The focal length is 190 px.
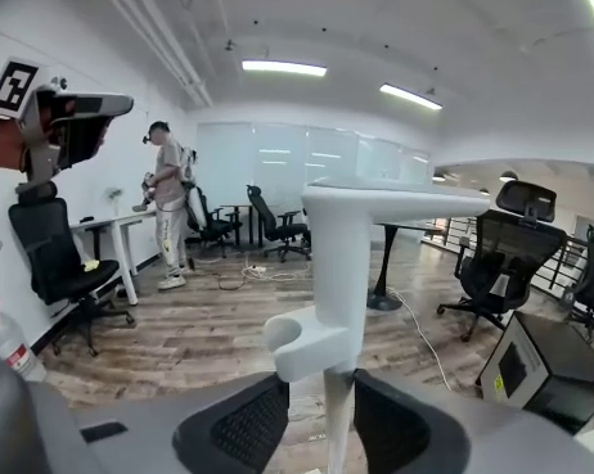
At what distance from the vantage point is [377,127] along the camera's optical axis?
3973 mm

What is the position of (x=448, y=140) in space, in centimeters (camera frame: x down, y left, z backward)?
(-253.1, -350.6, -380.6)

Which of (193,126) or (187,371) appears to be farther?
(193,126)

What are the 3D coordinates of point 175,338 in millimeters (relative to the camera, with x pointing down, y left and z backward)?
(597, 789, -1035)

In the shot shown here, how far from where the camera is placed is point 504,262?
76.4 centimetres

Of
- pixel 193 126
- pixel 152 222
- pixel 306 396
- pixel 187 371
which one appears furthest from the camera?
pixel 193 126

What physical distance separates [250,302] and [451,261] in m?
3.593

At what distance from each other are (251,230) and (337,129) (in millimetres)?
2717

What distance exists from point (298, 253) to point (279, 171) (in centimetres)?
184.9

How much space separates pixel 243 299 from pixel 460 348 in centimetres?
167.1

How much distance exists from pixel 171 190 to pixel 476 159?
516.8 centimetres

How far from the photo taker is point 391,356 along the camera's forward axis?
87.6 centimetres

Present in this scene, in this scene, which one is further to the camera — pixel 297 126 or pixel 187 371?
pixel 297 126

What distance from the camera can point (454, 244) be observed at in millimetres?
3641

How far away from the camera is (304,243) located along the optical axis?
3265mm

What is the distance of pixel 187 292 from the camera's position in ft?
5.509

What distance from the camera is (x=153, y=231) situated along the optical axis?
8.789ft

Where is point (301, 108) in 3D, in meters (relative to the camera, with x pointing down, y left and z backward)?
(-2.605, -0.033, -3.738)

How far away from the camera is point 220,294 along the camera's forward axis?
163.3cm

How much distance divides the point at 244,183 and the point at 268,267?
220.3cm

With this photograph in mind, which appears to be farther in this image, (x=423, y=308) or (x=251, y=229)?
(x=251, y=229)

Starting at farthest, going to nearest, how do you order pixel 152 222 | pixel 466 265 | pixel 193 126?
1. pixel 193 126
2. pixel 152 222
3. pixel 466 265

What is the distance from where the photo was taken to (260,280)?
1960 mm
